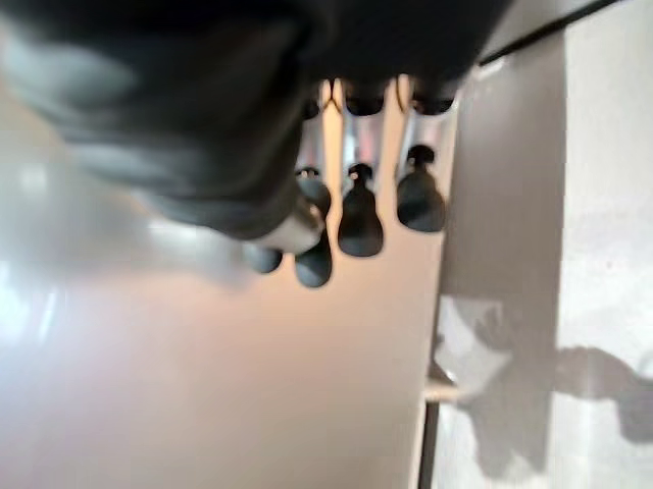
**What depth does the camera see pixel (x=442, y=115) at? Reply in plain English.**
The camera sees pixel (x=442, y=115) at a depth of 11.7 cm.

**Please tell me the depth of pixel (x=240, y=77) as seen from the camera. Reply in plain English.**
The estimated depth of pixel (x=240, y=77) from the camera is 4.6 cm.

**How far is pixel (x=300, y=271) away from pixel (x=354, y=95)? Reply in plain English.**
Straight-line distance, pixel (x=300, y=271) to pixel (x=354, y=95): 6.9 cm.

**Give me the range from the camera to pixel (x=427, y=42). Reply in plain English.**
In this image, the depth of pixel (x=427, y=42) is roughly 6.1 cm.

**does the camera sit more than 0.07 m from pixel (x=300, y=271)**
Yes.

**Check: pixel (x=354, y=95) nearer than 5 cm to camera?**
No.

